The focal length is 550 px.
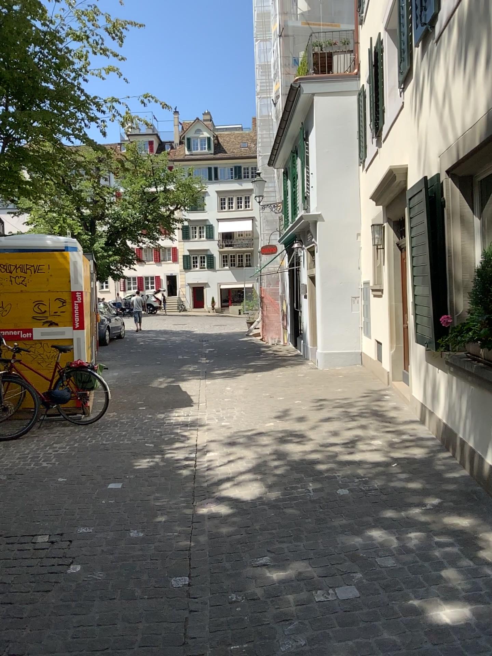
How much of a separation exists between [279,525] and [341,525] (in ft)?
1.29

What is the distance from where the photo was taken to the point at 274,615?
8.48ft

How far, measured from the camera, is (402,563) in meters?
2.93

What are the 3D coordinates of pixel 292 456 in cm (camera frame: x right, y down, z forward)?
(41, 118, 496)

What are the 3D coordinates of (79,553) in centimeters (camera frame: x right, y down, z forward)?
(-101, 137, 330)

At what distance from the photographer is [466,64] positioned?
149 inches

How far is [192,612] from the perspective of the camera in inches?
105

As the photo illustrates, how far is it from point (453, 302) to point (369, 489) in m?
1.77

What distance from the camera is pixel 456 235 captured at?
4586mm

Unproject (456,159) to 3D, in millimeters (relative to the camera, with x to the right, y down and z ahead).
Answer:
(1554, -1242, 4066)

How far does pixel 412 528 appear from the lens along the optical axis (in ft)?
10.9

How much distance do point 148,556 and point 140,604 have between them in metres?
0.50

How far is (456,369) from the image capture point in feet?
13.8

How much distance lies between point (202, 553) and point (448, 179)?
345cm

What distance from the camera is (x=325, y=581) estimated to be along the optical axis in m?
2.82

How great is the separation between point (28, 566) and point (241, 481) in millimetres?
1766

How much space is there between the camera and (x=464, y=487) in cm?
388
